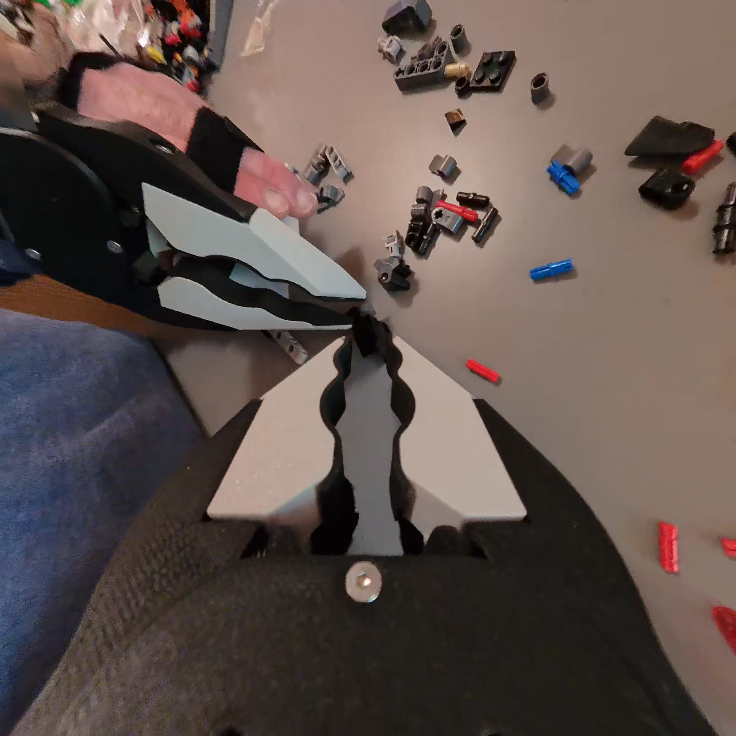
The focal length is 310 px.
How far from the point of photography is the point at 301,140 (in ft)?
0.741

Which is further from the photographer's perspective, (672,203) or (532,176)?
(532,176)

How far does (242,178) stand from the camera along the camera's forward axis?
0.471 feet

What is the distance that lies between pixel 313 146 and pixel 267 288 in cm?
12.5

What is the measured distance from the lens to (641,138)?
0.385ft

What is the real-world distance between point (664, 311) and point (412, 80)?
0.576 feet

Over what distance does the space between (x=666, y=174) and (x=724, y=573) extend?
0.462 feet

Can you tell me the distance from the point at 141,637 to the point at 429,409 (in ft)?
0.241

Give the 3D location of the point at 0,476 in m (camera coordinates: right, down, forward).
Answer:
(-0.180, 0.053, 0.151)

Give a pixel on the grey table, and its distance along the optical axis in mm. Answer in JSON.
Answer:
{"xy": [557, 358], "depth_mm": 133}

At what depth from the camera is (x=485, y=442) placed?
80 mm

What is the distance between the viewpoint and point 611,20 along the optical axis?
0.429 ft

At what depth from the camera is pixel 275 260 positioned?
141 mm

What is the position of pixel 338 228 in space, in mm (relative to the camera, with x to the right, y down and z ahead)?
(-19, -91, 203)

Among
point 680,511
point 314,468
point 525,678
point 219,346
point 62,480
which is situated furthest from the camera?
point 219,346

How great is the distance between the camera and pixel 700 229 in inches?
4.43

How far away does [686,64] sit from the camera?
4.62 inches

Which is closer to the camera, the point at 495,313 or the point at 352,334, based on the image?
the point at 495,313
